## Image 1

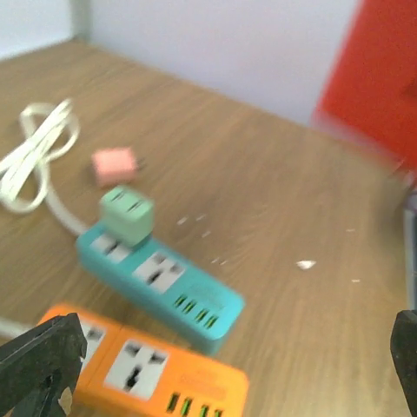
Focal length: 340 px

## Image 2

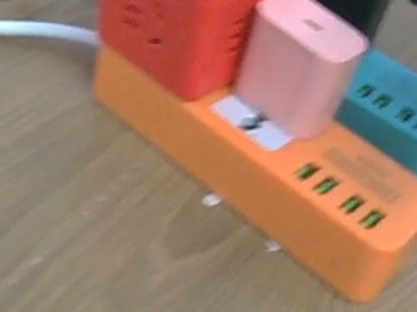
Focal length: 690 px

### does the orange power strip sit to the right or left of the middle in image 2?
right

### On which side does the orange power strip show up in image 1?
left

